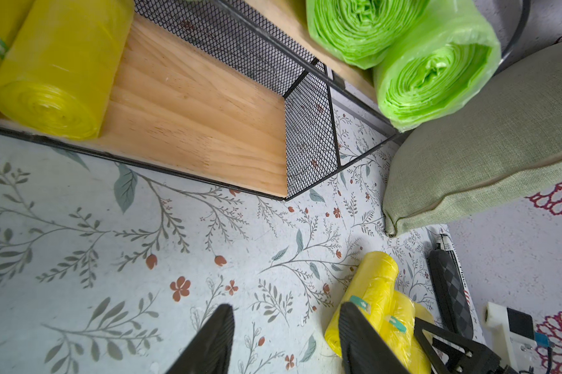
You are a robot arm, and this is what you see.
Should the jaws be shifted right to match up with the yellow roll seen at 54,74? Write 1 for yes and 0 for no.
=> 0
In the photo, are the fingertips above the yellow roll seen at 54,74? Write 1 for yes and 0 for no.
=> 0
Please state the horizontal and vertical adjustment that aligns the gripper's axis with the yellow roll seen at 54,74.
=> left: 0.139 metres; up: 0.089 metres
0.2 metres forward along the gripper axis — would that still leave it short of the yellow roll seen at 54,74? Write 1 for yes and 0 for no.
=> 0
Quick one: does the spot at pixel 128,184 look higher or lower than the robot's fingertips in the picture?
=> higher
